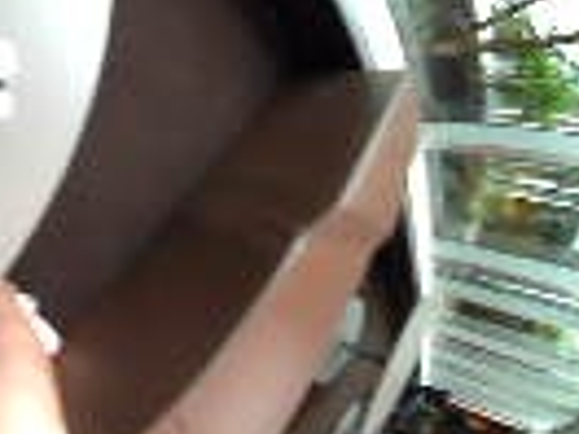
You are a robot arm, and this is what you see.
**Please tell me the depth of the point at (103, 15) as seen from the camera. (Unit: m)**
0.249 meters

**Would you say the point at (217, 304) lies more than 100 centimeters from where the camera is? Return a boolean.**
false

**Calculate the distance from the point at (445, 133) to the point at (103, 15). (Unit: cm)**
175.0 centimeters

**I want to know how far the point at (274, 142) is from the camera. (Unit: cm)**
94.6 centimeters

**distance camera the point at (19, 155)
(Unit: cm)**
21.6 centimeters

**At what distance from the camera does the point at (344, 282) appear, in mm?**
929 millimeters

